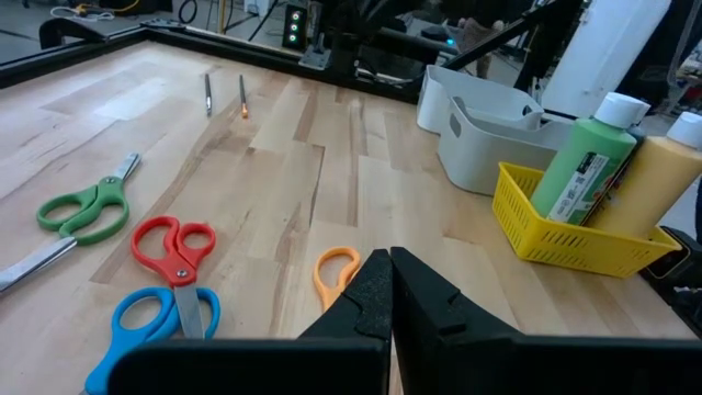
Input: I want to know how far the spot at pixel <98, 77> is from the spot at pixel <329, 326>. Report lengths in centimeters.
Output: 57.2cm.
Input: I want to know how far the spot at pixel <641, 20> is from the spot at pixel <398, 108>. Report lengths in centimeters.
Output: 358.7cm.
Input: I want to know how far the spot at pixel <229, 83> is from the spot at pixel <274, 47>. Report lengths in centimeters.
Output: 23.3cm.
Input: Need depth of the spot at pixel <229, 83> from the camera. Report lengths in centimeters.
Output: 57.4cm.
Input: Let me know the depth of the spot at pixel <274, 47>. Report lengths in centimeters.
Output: 75.8cm.
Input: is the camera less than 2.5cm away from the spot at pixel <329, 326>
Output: No.
